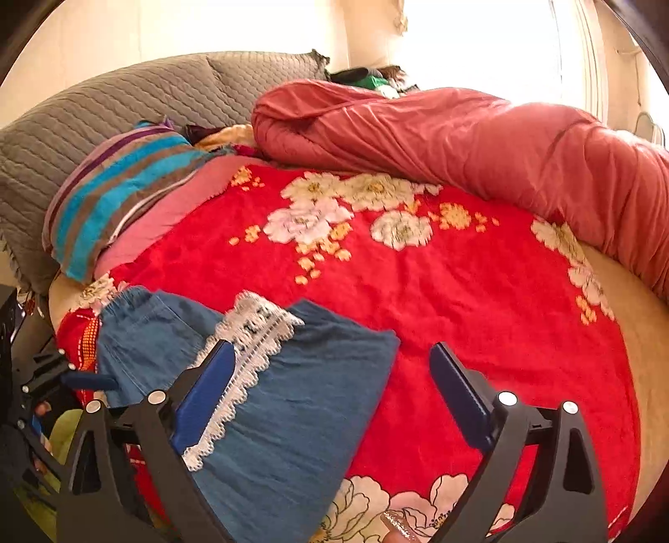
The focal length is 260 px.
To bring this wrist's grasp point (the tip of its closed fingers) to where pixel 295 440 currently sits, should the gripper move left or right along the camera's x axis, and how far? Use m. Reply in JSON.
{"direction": "left", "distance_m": 0.030}

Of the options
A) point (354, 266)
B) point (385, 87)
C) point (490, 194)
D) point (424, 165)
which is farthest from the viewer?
point (385, 87)

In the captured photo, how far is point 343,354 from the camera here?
0.23m

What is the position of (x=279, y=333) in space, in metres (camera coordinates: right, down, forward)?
(-0.051, 0.057, 0.242)

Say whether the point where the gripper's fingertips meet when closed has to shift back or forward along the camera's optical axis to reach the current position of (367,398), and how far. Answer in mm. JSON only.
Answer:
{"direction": "forward", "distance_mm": 70}

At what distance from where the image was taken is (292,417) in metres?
0.19

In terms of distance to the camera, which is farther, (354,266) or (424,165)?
(424,165)

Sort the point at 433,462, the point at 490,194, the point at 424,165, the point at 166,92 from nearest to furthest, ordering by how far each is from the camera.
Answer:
the point at 433,462
the point at 490,194
the point at 424,165
the point at 166,92

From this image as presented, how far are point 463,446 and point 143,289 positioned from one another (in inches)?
15.93

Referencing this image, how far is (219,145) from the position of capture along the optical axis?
2.755 ft

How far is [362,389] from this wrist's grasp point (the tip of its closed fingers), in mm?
103

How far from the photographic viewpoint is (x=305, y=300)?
0.916ft

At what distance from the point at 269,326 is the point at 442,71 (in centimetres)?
273.4

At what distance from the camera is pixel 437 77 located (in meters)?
1.78

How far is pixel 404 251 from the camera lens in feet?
1.22

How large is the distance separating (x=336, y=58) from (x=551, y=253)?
107.45 inches

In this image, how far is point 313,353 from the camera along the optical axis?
9.30 inches

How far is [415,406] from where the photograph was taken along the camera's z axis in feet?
0.64

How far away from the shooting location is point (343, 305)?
0.982 feet

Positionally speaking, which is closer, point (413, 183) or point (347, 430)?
point (347, 430)

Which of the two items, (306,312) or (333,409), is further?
(306,312)

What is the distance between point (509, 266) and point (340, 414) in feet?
1.05

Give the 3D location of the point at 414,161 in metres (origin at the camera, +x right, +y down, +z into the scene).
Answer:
(0.188, -0.259, 0.526)

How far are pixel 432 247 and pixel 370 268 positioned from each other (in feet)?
0.36

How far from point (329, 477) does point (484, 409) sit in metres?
0.14

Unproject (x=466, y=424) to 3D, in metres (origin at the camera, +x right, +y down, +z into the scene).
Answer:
(0.049, 0.054, 0.072)

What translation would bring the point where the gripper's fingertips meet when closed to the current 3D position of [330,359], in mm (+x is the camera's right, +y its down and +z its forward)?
(-2, 43, 101)
